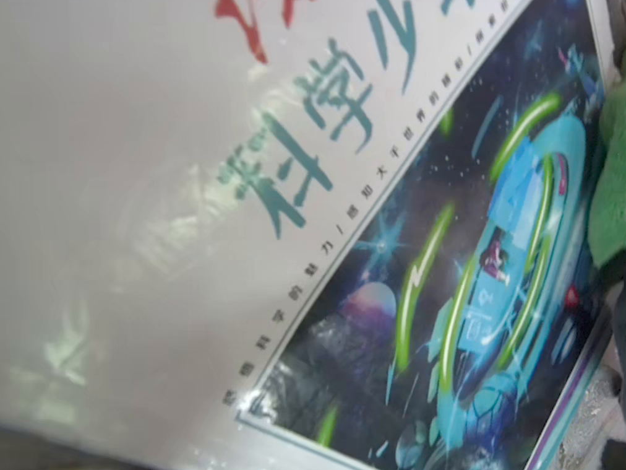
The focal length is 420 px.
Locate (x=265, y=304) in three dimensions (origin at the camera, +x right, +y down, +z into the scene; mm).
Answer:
(-10, 16, 106)

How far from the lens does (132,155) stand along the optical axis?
0.282ft

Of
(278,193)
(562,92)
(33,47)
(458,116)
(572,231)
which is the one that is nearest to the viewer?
(33,47)

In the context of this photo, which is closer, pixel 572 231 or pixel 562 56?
pixel 562 56

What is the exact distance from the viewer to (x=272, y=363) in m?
0.111

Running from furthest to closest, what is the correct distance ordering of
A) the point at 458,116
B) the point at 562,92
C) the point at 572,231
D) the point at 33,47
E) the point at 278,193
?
1. the point at 572,231
2. the point at 562,92
3. the point at 458,116
4. the point at 278,193
5. the point at 33,47

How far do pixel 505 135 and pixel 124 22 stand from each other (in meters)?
0.112

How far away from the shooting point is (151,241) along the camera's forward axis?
9.1 cm

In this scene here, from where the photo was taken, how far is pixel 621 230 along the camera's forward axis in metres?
0.144

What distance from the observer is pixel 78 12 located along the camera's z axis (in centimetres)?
7.8

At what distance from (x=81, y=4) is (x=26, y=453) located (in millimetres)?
76

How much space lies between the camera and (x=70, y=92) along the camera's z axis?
0.080 m

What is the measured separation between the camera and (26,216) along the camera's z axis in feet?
0.267

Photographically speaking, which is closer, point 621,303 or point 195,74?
point 195,74

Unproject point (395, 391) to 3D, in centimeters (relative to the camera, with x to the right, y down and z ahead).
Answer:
(2.8, 4.8, 13.5)

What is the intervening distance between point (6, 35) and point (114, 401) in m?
0.064

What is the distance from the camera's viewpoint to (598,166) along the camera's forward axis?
0.169 metres

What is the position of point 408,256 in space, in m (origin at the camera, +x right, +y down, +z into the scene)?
(0.030, 0.006, 0.125)

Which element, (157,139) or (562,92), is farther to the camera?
(562,92)

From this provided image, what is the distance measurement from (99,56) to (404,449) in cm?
13.6

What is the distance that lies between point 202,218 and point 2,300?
1.33 inches

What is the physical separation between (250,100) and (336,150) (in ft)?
0.078

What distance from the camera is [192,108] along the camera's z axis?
89 millimetres
